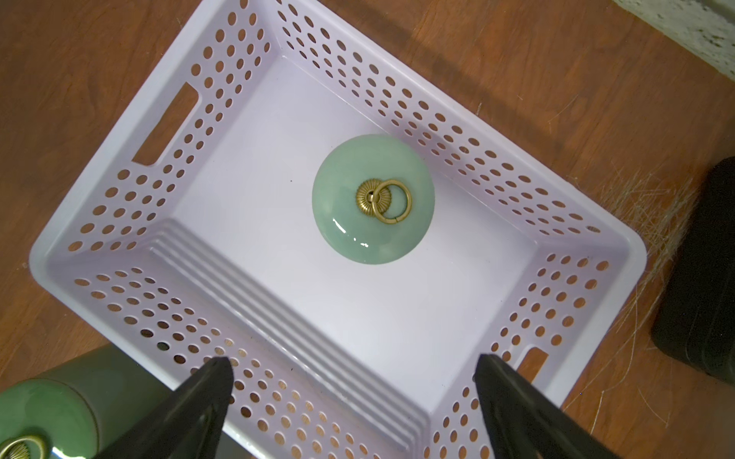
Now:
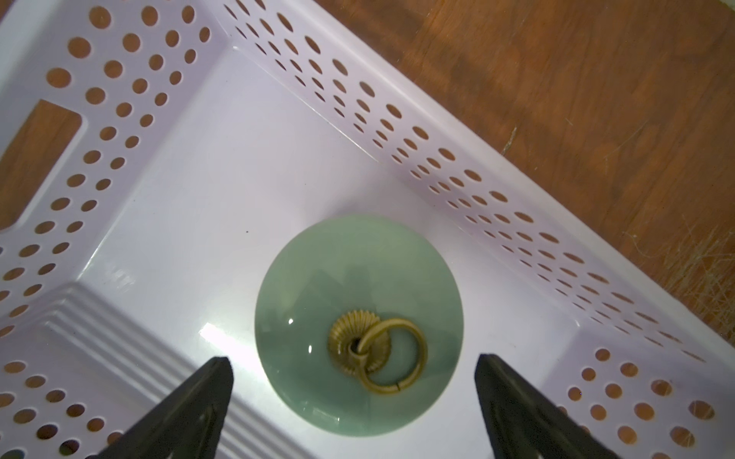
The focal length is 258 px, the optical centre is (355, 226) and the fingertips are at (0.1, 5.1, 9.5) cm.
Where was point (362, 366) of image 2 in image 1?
[376, 206]
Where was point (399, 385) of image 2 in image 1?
[397, 219]
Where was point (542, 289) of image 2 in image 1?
[509, 219]
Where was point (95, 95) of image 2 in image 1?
[208, 81]
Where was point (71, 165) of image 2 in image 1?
[188, 127]
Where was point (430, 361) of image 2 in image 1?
[414, 206]
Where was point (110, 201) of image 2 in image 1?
[200, 159]
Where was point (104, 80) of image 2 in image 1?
[214, 72]
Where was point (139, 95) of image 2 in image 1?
[228, 84]
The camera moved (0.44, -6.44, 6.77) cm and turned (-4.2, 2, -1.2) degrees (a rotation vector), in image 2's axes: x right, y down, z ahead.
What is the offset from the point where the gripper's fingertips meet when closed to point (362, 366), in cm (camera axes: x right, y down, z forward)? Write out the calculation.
Match in image 1: (376, 206)
Lens distortion: small
Corrected for the turn = (376, 206) rotated by (4.2, -2, 1.2) degrees = (368, 187)
Disparity in y = 187 − 366 = -179 px
Pixels from centre = 187 − 226 = -39 px
Depth = (focal length × move down − pixels from centre × move ahead) ÷ disparity = (258 × (-6.44) − (-39) × 6.77) ÷ (-179) = (-1661.52 − (-264.03)) ÷ (-179) = -1397.49 ÷ (-179) = 7.8 cm
Right of the camera ≈ 0.2 cm
Down from the camera ≈ 4.0 cm
From the fingertips = (right, down, depth) − fingertips = (0.2, 4.0, 7.8) − (0.1, 5.1, 9.5) = (0.1, -1.1, -1.7) cm
Would the fingertips close on that exact spot? maybe
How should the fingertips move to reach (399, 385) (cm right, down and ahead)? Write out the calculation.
Match in image 1: (397, 219)
Lens distortion: small
Corrected for the turn = (397, 219) rotated by (4.2, -2, 1.2) degrees = (388, 201)
Disparity in y = 201 − 385 = -184 px
Pixels from centre = 201 − 226 = -25 px
Depth = (focal length × move down − pixels from centre × move ahead) ÷ disparity = (258 × (-6.44) − (-25) × 6.77) ÷ (-184) = (-1661.52 − (-169.25)) ÷ (-184) = -1492.27 ÷ (-184) = 8.1 cm
Right of the camera ≈ 1.4 cm
Down from the camera ≈ 4.7 cm
From the fingertips = (right, down, depth) − fingertips = (1.4, 4.7, 8.1) − (0.1, 5.1, 9.5) = (1.3, -0.4, -1.4) cm
Would the fingertips close on that exact spot? yes
